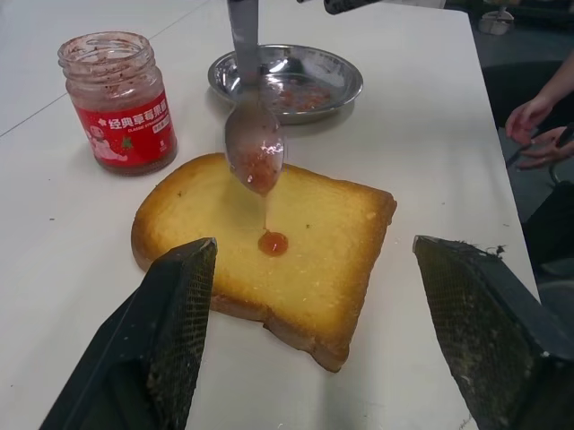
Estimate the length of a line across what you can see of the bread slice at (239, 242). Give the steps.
Real size ≈ 13.1 cm
Opposite edges: (138, 210), (366, 284)
Apparent size = √((366 - 138)² + (284 - 210)²) = 240 px
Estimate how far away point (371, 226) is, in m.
0.198
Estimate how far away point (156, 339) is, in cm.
6.0
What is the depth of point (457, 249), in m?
0.082
